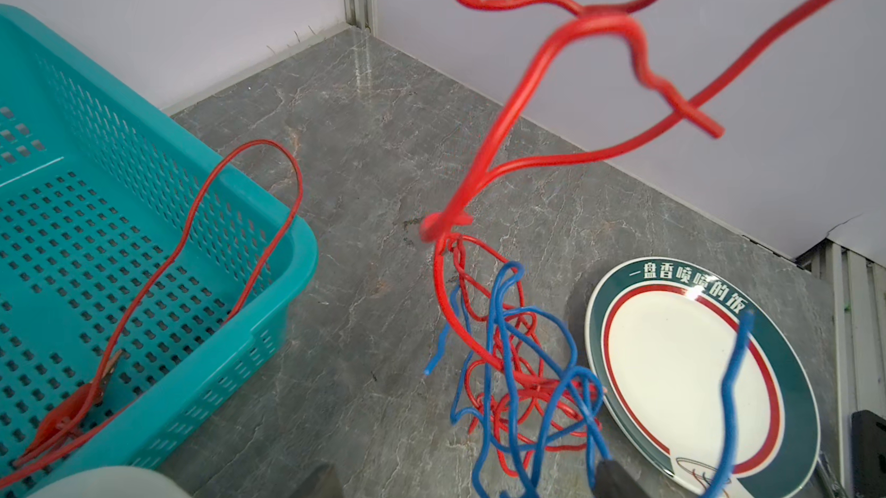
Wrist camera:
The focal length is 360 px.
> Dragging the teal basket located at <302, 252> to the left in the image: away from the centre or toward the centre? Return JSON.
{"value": "away from the centre"}
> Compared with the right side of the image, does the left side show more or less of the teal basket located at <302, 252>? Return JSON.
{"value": "more"}
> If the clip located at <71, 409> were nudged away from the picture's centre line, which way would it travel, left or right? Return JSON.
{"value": "left"}
